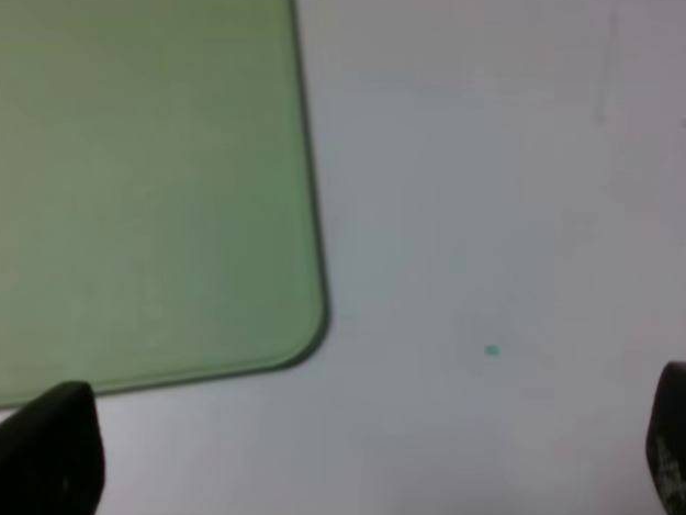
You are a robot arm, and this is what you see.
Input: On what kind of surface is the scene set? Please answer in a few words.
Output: A pale, whitish tabletop
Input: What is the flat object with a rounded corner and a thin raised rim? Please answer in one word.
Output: Tray
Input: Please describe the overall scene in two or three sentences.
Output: A flat green tray with a rounded corner occupies the upper left of the view, resting on a pale, mostly bare surface. A small teal mark and a few faint smudges are visible on that surface. Dark gripper fingers appear at the lower left and right edges, and the image is somewhat blurry.
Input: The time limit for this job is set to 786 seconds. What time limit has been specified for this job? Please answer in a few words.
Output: 786 seconds
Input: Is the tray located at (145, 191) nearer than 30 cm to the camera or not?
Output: No
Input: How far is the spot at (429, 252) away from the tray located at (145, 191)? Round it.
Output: Close to 18 cm.
